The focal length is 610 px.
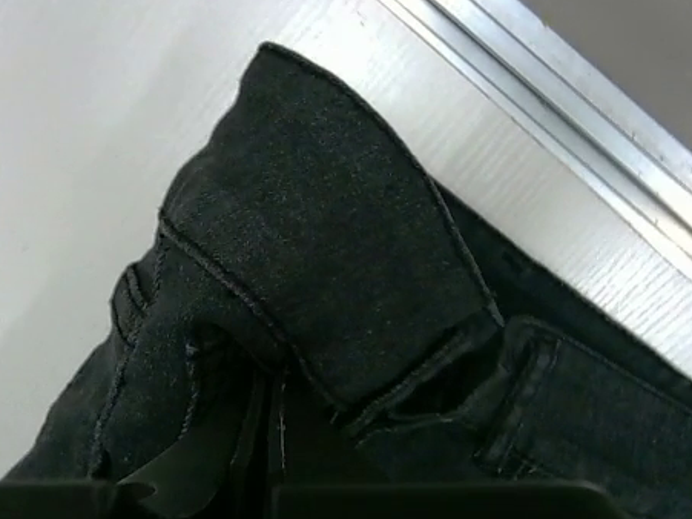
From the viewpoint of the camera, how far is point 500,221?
0.260 metres

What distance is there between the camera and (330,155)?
5.54 inches

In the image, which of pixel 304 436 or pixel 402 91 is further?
pixel 402 91

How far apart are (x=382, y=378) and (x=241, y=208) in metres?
0.053

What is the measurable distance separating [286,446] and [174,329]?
52mm

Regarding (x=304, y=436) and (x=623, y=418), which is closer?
(x=304, y=436)

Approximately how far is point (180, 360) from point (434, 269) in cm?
6.4

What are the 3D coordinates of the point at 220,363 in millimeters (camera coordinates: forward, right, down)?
(132, -28, 23)

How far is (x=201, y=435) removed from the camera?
0.093 metres

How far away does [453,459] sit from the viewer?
23.2cm

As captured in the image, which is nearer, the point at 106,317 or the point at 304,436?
the point at 304,436

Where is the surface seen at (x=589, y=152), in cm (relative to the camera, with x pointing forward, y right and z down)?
(25.8, 9.9, -4.3)

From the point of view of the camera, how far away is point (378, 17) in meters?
0.249

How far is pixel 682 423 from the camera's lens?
257mm

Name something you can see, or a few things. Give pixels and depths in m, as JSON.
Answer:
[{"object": "metal rail", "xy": [570, 106], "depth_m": 0.256}, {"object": "waistband", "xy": [316, 237], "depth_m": 0.136}]

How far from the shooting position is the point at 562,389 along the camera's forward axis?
9.68 inches

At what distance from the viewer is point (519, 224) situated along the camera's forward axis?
0.260 metres

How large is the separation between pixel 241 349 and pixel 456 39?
0.173 metres
